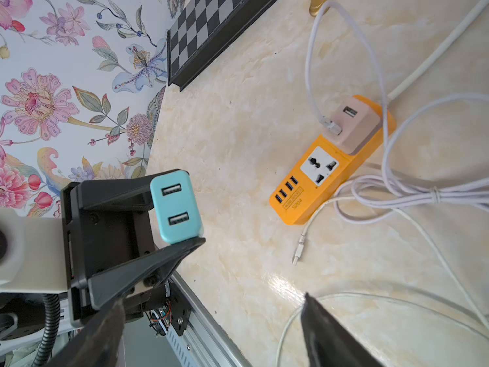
> Work out how far the orange plastic power strip at (x=323, y=176) is from the teal two-port USB charger block at (x=176, y=207).
20.3 cm.
> How far should the jaws open to grab the teal two-port USB charger block at (x=176, y=207)?
2.4 cm.
> How far away from the viewer does the orange plastic power strip at (x=323, y=176) sit?
25.8 cm.
> Please tell me how long the teal two-port USB charger block at (x=176, y=207) is.
3.9 cm.
> please estimate depth for the teal two-port USB charger block at (x=176, y=207)
12.6 cm.
